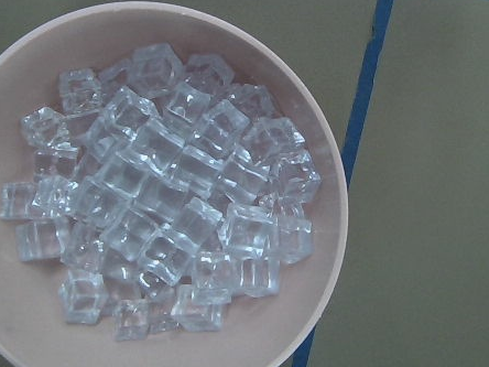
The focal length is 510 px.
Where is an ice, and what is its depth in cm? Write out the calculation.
Location: (84, 294)
Endpoints: (83, 271), (83, 323)
Span in the image = 323 - 271 = 52 px
Actual span ≈ 2.9 cm
Depth = focal length · actual span / span in the image = 510 · 2.9 / 52 = 28.4 cm
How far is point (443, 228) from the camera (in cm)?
33.4
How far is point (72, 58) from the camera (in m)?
0.278
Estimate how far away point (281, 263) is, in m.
0.290
